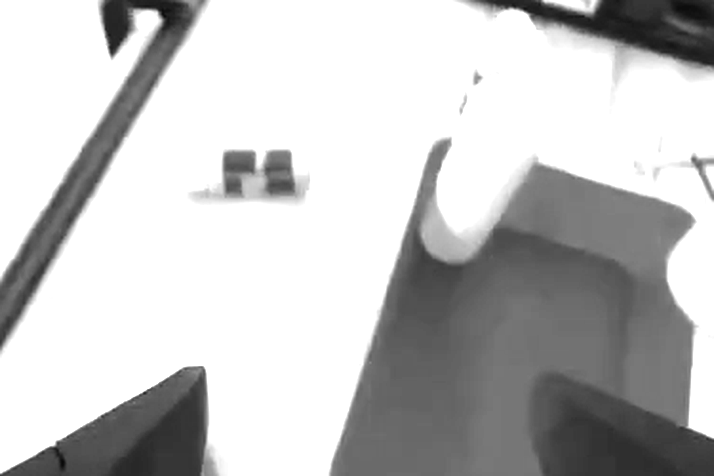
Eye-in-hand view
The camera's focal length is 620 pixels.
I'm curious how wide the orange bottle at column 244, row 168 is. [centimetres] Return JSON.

{"answer_cm": 3.6}

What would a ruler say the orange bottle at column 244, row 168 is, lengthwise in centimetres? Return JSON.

{"answer_cm": 9.9}

